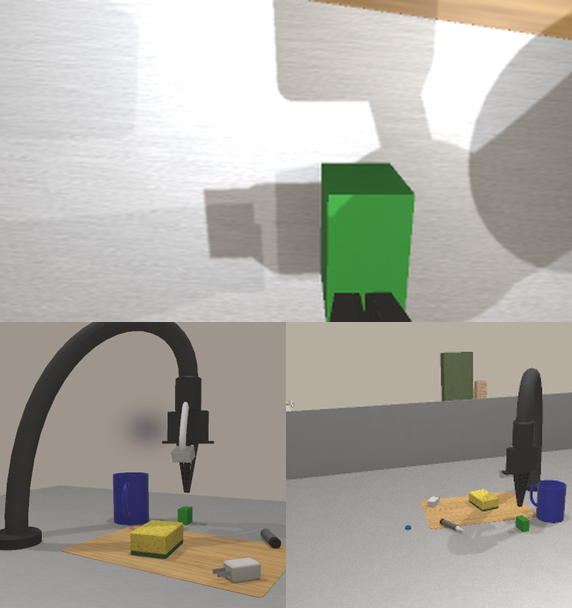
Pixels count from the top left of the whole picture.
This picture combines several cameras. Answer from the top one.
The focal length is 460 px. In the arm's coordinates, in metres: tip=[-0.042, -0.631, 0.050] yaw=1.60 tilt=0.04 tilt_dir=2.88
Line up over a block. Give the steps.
Block: at (365, 231)
Spot straight below the gripper: (343, 239)
Offset right in the image ≈ 0.006 m
Offset up in the image ≈ 0.002 m
Image right, in the arm's axes = (cos(yaw), sin(yaw)) = (cos(1.60), sin(1.60)) = (-0.029, 1.000)
Image up, in the arm's axes = (-sin(yaw), cos(yaw)) = (-1.000, -0.029)
Move = offset right × image right + offset up × image up = 0.006 × (-0.029, 1.000) + 0.002 × (-1.000, -0.029) = (-0.002, 0.006) m
Target = tip + move = (-0.042, -0.631) + (-0.002, 0.006) = (-0.044, -0.625) m
Distance to move = √((-0.002)² + 0.006²) = 0.006 m
Lined up to begin with (within 0.02 m)? 0.006 < 0.02, so yes
